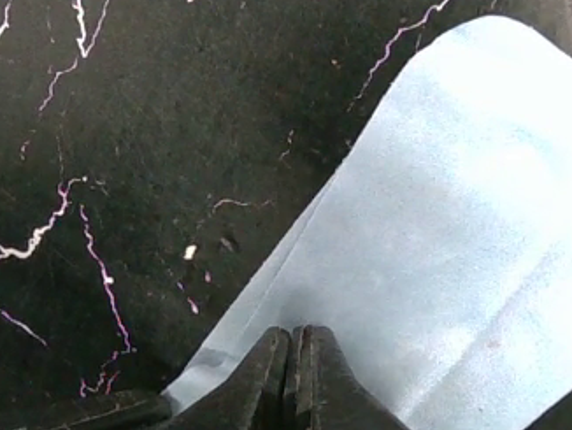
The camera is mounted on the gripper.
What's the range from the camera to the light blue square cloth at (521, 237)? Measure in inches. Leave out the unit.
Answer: 5.2
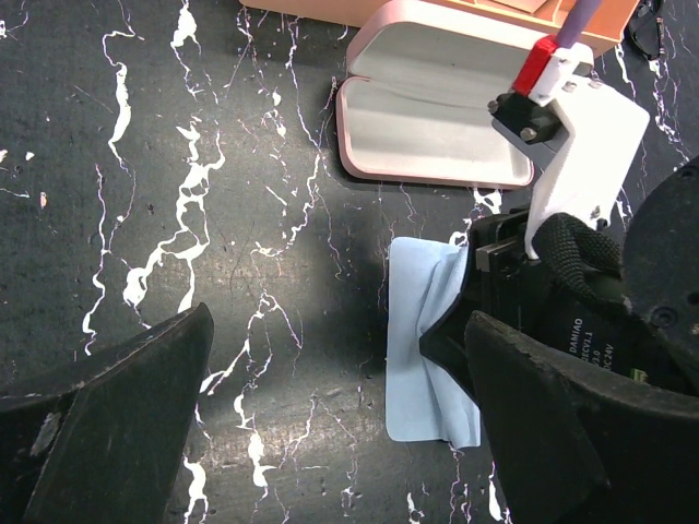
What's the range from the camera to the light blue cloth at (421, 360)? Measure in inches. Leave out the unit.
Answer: 11.3
